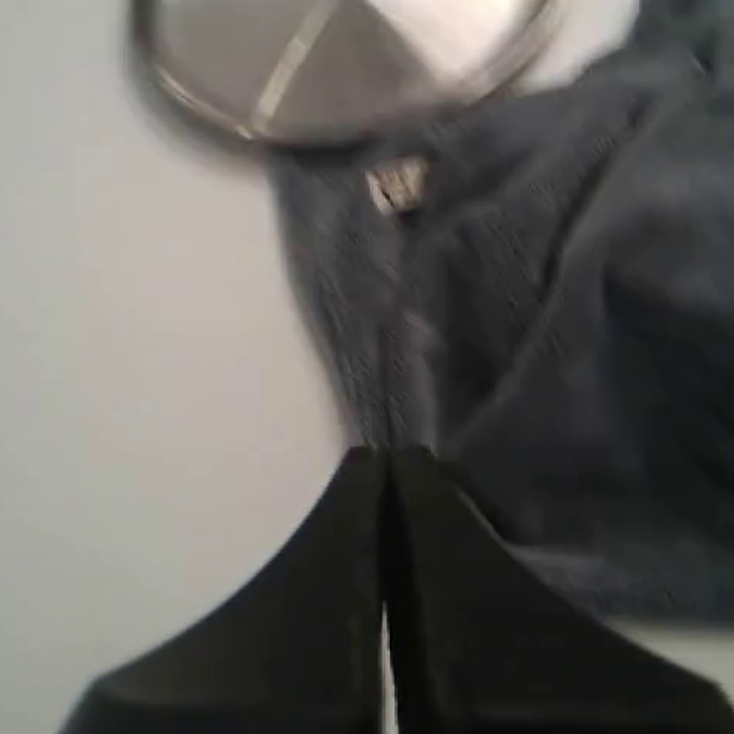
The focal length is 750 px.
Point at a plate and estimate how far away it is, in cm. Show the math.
Pixel: (335, 63)
Edges: (156, 76), (517, 76)
Apparent size = 517 - 156 = 361 px
Physical size ≈ 20.4 cm
Distance = focal length × physical size / apparent size = 750 × 20.4 / 361 = 42.4 cm
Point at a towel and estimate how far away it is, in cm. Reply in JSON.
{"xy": [613, 306], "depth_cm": 29.3}
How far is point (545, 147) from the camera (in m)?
0.34
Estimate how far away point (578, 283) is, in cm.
29.5
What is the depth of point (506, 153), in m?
0.36
